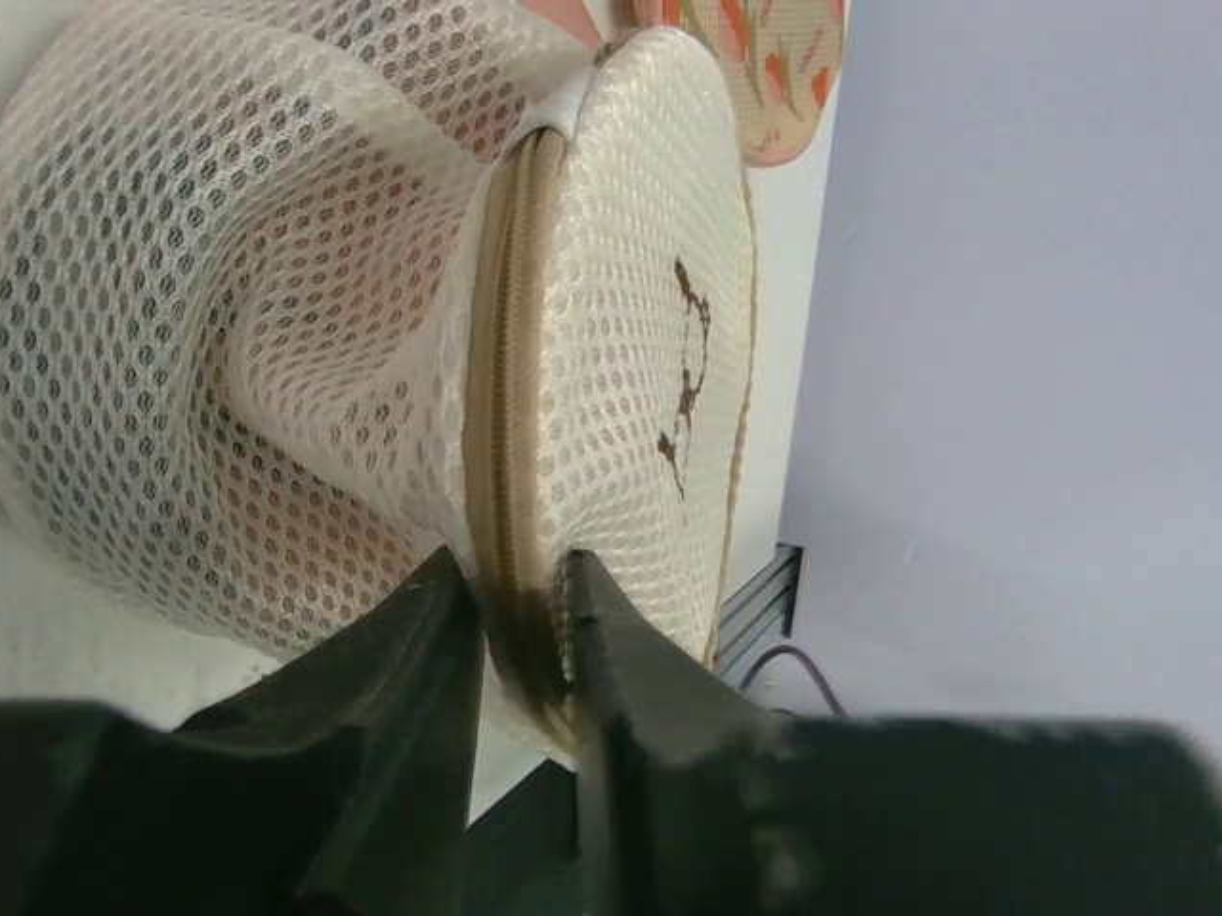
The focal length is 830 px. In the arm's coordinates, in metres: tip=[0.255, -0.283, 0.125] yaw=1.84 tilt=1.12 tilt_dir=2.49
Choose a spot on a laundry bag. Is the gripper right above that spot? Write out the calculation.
Laundry bag: at (352, 296)
Going straight down, the gripper lands at: (140, 462)
Gap right in the image ≈ -0.005 m, ignoring height (the point only appears right of the landing spot because of the viewpoint)
Gap up in the image ≈ 0.045 m
Image right, in the arm's axes = (cos(yaw), sin(yaw)) = (cos(1.84), sin(1.84)) = (-0.266, 0.964)
Image up, in the arm's axes = (-sin(yaw), cos(yaw)) = (-0.964, -0.266)
Move = gap right × image right + gap up × image up = -0.005 × (-0.266, 0.964) + 0.045 × (-0.964, -0.266) = (-0.042, -0.017) m
Target = tip + move = (0.255, -0.283) + (-0.042, -0.017) = (0.213, -0.300) m
Length of the move = √((-0.042)² + (-0.017)²) = 0.045 m
Lined up (within 0.02 m)? 0.045 ≥ 0.02, so no
